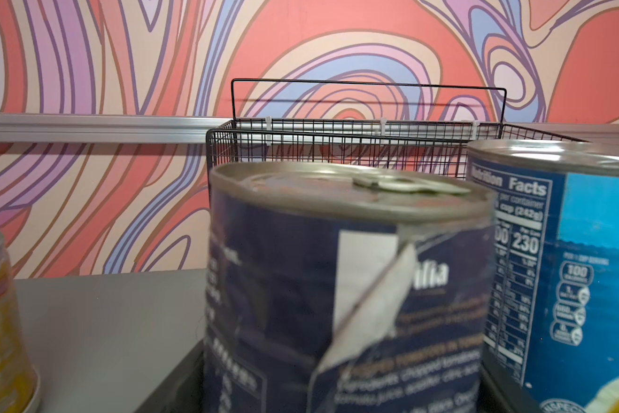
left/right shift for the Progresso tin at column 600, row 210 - Right 0.088 metres
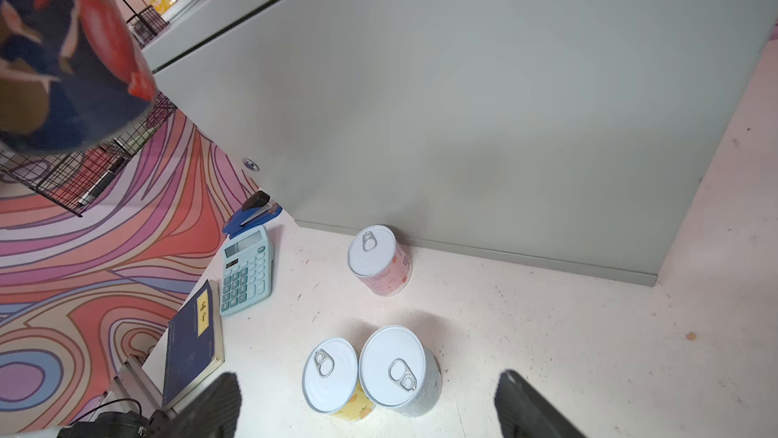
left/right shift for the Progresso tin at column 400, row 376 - Right 0.036 metres
